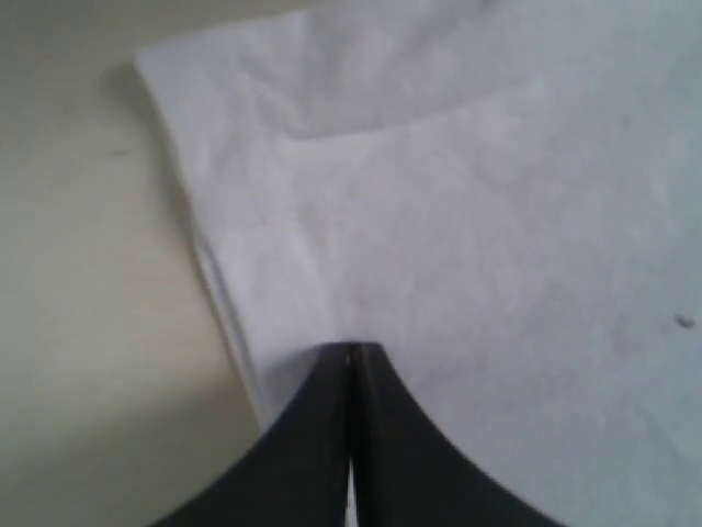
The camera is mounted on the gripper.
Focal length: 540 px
the spot at pixel (x=532, y=305) depth (from camera) (centimeters):
12.0
the spot at pixel (x=506, y=216) range from camera (centimeters):
11.8
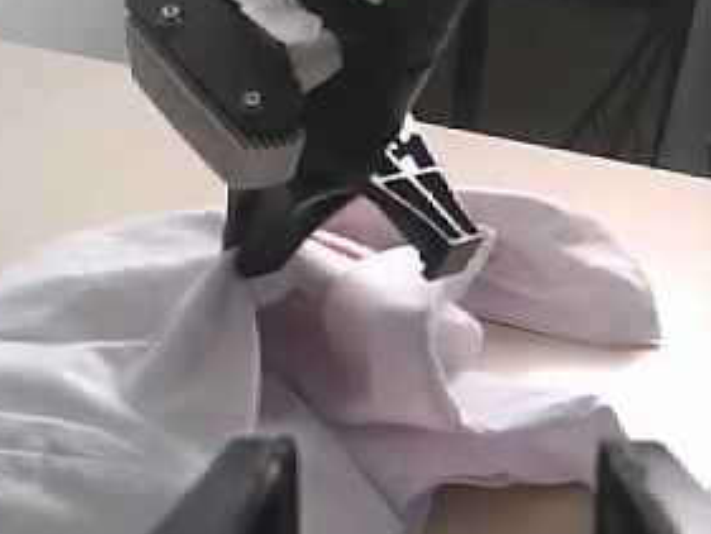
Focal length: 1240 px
the spot at pixel (x=603, y=423) depth (from camera) (centimeters):
51.0
the spot at pixel (x=125, y=117) range from camera (centimeters):
89.6
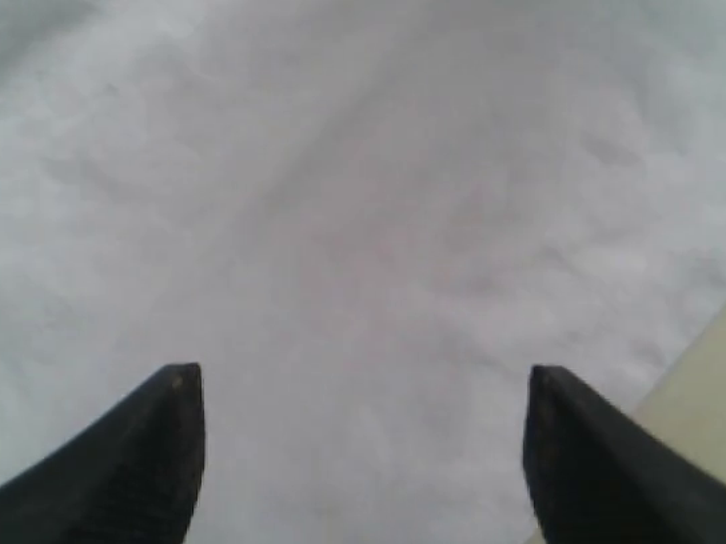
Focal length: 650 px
the spot at pixel (x=485, y=87) depth (from camera) (centimeters):
18.4
the spot at pixel (x=422, y=244) range from camera (centimeters):
18.4
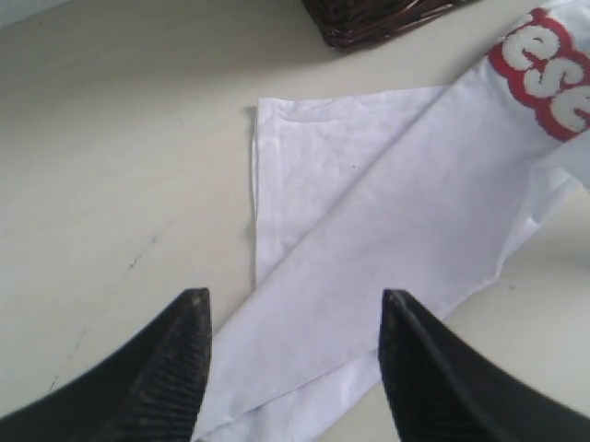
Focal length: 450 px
the spot at pixel (x=295, y=226) depth (from camera) (centimeters):
39.9
the spot at pixel (x=234, y=105) range from camera (centimeters):
46.6
